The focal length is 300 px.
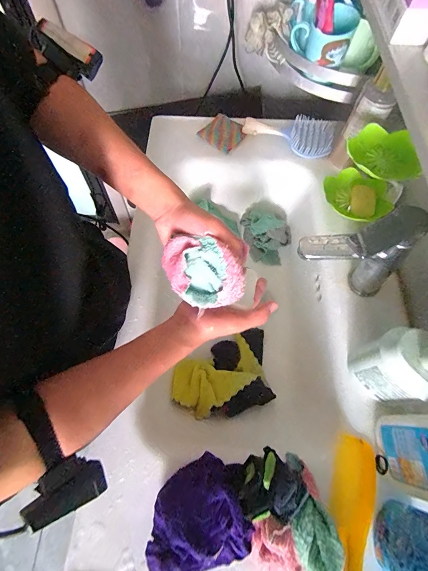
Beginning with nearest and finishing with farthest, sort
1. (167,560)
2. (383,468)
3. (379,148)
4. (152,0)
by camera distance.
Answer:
(167,560) < (383,468) < (379,148) < (152,0)

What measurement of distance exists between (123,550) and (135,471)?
7.5 cm

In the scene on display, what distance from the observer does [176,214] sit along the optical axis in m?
0.359

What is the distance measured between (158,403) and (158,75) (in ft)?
2.664

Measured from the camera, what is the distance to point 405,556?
341 mm

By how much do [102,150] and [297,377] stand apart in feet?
1.550

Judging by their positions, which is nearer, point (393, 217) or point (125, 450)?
point (393, 217)

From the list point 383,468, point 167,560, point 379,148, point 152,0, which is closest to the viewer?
point 167,560

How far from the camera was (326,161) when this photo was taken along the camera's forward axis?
61.7 centimetres

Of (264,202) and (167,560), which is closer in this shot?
(167,560)

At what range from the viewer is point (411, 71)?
0.335 m

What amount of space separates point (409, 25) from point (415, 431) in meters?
0.466

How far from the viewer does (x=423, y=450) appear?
1.165 ft

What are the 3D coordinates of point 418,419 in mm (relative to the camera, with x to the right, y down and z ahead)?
(222, 144, 360)

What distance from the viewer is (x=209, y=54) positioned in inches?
27.71

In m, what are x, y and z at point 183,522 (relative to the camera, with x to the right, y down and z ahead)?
(-0.036, 0.255, 0.350)

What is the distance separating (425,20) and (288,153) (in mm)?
303

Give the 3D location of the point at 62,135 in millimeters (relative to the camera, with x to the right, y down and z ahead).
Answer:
(-182, -181, 335)

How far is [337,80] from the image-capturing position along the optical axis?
0.558 metres

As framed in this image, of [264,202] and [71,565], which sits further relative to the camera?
[264,202]

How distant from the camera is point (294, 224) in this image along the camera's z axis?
26.16 inches

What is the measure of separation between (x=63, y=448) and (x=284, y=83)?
0.873m

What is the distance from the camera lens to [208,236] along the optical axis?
0.347 meters
